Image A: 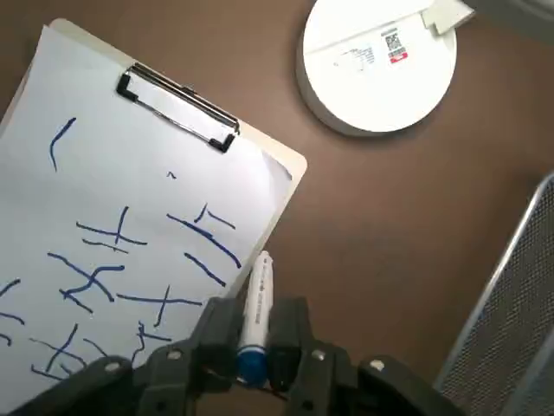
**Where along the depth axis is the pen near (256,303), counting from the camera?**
0.145 metres

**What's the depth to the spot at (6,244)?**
0.263 metres

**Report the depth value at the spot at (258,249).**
0.284 metres

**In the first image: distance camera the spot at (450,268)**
0.305 metres

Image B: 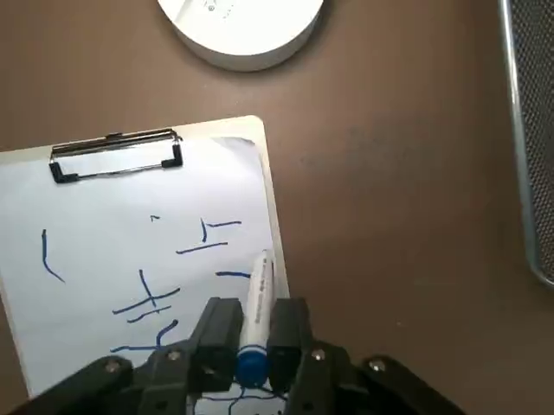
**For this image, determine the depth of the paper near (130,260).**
0.261 metres

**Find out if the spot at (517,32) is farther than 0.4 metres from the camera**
no

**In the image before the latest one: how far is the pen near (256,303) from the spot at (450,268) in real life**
0.231 metres

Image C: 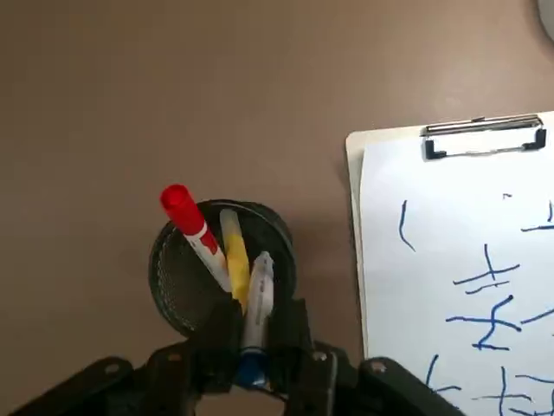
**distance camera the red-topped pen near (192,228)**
0.178 metres

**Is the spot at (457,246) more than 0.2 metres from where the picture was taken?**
yes

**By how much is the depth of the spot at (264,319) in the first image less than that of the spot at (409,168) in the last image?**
0.147 metres

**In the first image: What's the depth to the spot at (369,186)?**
0.288 metres

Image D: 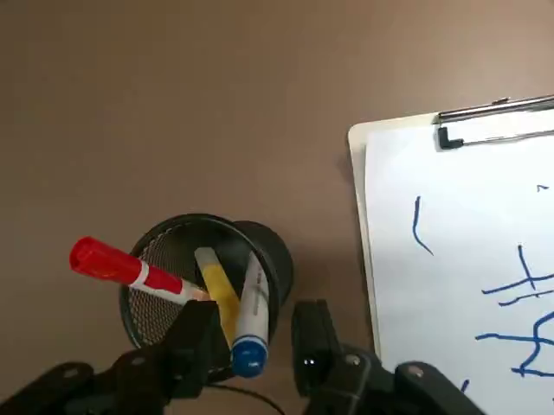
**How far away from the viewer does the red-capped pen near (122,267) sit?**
0.165 metres

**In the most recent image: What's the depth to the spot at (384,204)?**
0.252 metres

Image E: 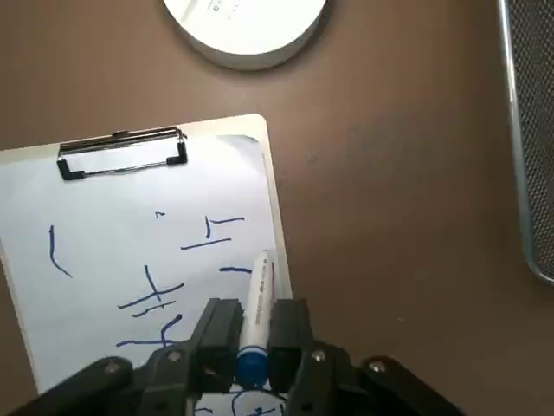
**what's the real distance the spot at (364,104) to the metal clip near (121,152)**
0.191 metres

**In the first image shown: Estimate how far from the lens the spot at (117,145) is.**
0.261 metres

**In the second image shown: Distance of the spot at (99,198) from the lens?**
0.252 metres

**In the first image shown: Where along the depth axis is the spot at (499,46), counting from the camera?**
0.285 metres

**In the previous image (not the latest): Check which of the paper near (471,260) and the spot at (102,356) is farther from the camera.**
the spot at (102,356)

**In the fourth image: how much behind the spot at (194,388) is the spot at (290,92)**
0.164 metres

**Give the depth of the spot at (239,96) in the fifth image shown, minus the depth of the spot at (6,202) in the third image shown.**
-0.048 metres

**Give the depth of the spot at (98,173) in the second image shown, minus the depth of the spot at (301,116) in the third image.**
-0.039 metres

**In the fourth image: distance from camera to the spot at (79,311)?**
0.294 metres

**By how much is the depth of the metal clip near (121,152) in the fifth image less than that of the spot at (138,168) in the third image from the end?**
0.044 metres

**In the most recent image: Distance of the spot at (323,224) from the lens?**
0.275 metres

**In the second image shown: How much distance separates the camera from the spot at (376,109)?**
0.260 metres

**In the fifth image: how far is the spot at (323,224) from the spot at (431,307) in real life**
0.122 metres

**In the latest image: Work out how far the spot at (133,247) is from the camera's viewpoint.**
0.266 metres

